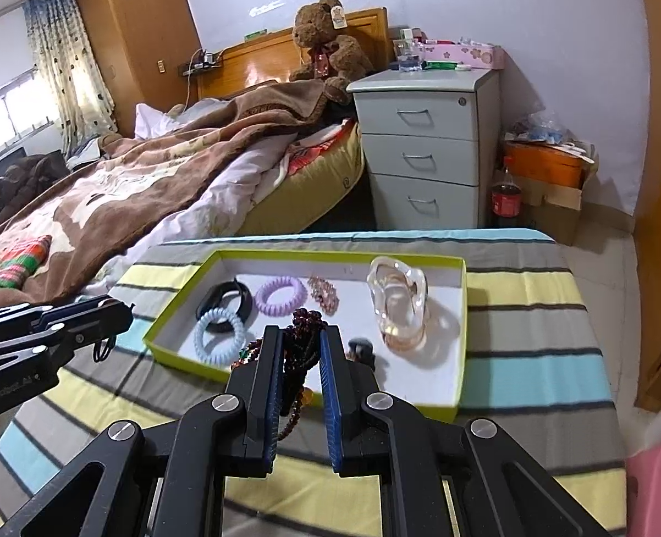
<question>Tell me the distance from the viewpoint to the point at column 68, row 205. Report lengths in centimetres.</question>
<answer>Around 96.2cm.</answer>
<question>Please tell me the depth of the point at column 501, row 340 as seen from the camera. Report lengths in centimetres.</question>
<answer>Around 25.5cm.</answer>
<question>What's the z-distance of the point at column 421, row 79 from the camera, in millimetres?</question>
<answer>Around 818mm.</answer>
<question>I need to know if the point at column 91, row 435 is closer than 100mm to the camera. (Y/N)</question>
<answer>N.</answer>
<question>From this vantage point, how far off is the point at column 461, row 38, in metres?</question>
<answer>Around 1.006m.</answer>
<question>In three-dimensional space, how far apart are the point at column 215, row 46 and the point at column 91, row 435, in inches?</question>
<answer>Around 90.8in.</answer>
